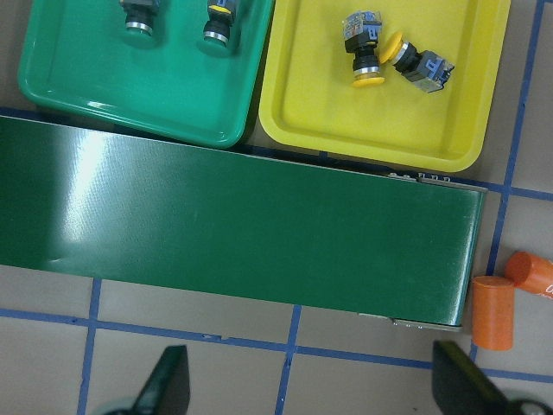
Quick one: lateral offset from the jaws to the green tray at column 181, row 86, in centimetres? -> Should be 12.6 cm left.
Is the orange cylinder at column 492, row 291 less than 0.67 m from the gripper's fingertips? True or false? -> true
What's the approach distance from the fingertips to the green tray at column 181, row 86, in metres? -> Estimated 0.331 m.
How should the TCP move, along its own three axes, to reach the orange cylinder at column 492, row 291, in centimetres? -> It's 24.1 cm right, 7.7 cm down and 31.0 cm forward.
